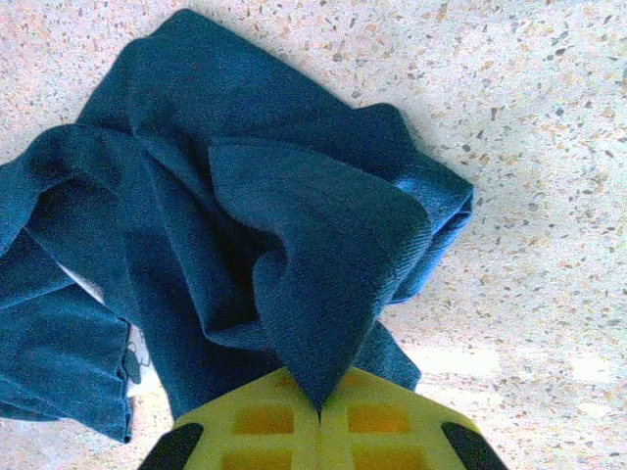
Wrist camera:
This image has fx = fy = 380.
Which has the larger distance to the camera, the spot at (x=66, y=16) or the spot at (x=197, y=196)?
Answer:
the spot at (x=66, y=16)
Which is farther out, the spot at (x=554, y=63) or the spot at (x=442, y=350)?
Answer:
the spot at (x=442, y=350)
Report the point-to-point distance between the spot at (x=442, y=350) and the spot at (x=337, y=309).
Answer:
about 11.2 cm
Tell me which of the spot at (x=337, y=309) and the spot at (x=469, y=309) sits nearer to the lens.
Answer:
the spot at (x=337, y=309)
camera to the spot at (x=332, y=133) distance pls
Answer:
about 15.8 cm
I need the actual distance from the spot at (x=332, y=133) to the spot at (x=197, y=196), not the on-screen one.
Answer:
about 6.6 cm
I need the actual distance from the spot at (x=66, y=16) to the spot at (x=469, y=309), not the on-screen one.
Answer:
about 26.2 cm
